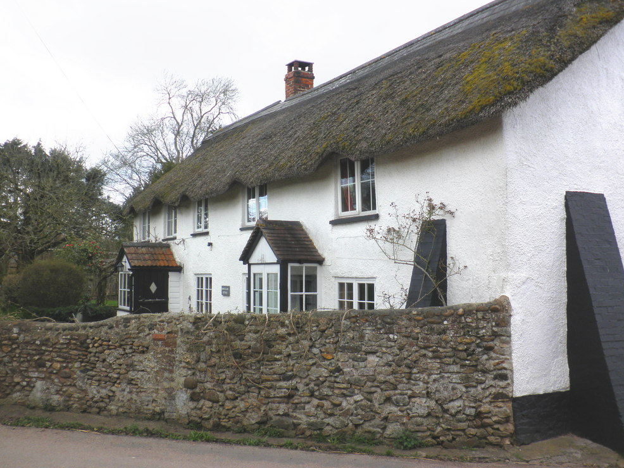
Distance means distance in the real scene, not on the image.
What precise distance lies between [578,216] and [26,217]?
1829cm

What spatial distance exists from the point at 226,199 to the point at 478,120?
8.16 metres

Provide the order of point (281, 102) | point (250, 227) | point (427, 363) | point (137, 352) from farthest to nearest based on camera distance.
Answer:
point (281, 102) > point (250, 227) > point (137, 352) > point (427, 363)

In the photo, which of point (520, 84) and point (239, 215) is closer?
point (520, 84)

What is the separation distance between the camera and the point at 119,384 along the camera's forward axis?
7721mm

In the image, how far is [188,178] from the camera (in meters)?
15.8

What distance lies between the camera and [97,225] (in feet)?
69.0

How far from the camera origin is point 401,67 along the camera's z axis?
11.2 meters

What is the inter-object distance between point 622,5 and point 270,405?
7.64 meters

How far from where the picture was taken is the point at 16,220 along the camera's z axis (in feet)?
60.4

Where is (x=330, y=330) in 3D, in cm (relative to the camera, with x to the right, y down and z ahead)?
(24, 123, 666)

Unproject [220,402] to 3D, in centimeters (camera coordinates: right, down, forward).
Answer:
(-123, 227, 704)

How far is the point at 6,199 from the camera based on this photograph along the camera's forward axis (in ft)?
61.2

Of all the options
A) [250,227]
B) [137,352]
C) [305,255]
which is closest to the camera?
[137,352]

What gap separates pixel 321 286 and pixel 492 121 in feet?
15.0

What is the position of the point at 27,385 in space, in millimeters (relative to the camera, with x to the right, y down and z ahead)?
(-4495, 2400, 8254)

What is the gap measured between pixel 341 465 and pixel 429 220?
12.1ft

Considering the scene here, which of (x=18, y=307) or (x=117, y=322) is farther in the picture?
(x=18, y=307)

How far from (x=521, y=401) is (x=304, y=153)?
5.90 m

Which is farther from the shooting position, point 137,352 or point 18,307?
point 18,307

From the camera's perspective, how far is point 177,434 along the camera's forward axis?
6.95m

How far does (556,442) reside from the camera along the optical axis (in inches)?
256

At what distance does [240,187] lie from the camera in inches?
513
